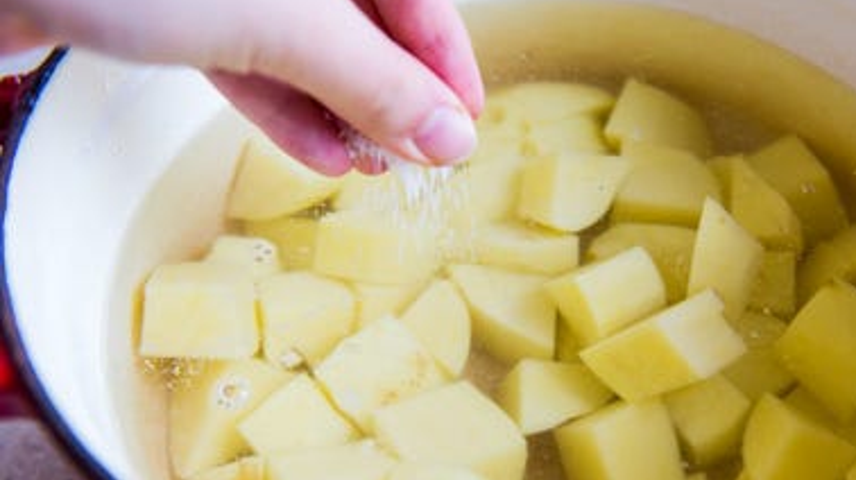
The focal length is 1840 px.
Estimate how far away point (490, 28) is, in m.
0.504
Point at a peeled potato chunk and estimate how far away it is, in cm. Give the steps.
Position in the image: (666, 349)
Endpoints: (596, 374), (730, 327)
Apparent span = sqrt((730 - 596)^2 + (374 - 327)^2) = 142 px
Real span: about 3.3 cm
Distance from the camera = focal length * real span / apparent span = 1840 * 3.3 / 142 = 42.8 cm
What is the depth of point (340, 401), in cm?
42.9
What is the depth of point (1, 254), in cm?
35.7
